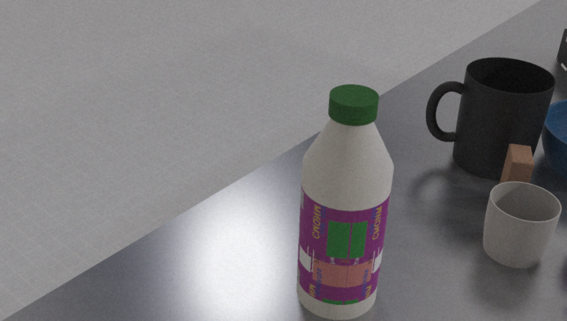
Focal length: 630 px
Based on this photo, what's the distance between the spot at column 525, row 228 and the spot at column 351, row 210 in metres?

0.159m

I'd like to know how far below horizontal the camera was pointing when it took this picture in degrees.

33 deg

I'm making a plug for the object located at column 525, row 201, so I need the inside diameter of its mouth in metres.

0.051m

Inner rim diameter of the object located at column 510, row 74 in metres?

0.077m

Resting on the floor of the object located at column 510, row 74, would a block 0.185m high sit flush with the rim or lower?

No

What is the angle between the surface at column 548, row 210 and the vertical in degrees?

2 deg

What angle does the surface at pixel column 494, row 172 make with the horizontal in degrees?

87 deg

